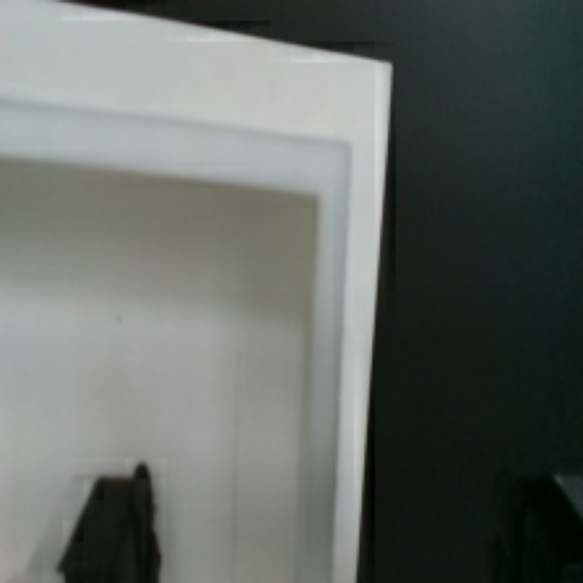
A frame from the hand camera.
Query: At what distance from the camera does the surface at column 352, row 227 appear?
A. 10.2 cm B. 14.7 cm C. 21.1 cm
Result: B
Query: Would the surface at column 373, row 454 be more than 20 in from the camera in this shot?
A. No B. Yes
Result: A
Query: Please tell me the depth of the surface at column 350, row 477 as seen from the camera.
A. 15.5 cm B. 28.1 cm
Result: A
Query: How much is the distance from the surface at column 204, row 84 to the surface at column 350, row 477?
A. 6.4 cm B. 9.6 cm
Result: B
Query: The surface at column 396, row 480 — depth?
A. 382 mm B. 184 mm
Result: B
